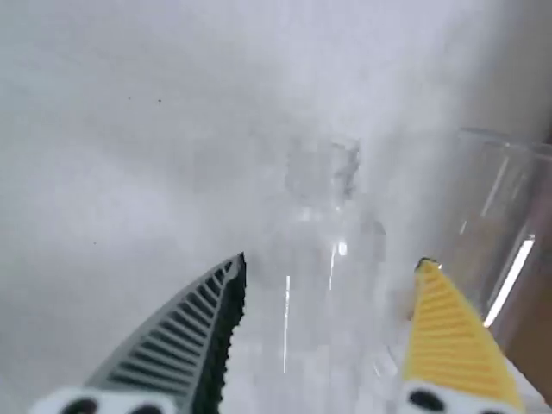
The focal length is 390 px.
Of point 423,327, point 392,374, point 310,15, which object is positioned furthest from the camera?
point 392,374

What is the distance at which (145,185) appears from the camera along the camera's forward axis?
0.500 feet

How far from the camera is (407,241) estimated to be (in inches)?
6.34

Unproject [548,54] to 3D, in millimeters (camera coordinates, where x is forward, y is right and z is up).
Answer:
(138, 96, 55)

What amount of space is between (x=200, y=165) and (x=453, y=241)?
0.11 m

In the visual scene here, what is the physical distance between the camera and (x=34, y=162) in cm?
14.9

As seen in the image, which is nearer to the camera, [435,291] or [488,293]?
[435,291]

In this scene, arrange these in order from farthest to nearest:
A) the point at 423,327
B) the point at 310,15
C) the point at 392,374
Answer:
1. the point at 392,374
2. the point at 310,15
3. the point at 423,327

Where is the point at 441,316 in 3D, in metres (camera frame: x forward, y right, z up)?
(0.101, 0.042, -0.028)

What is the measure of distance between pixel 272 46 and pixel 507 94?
87 millimetres

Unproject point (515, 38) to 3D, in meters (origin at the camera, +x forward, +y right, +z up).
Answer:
(0.136, 0.083, 0.060)

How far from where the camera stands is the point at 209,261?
16.3 cm

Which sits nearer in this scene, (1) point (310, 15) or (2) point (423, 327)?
(2) point (423, 327)

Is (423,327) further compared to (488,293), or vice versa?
(488,293)

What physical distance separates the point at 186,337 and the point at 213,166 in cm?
7.4

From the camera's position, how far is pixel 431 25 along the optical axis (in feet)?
0.44

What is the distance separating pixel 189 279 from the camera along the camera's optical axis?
0.546 ft

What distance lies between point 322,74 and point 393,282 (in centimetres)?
9.1

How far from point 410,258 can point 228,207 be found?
0.260ft

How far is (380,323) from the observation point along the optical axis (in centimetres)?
17.5

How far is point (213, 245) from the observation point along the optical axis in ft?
0.53

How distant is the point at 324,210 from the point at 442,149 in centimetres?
5.0

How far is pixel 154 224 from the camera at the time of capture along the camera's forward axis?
0.16 m
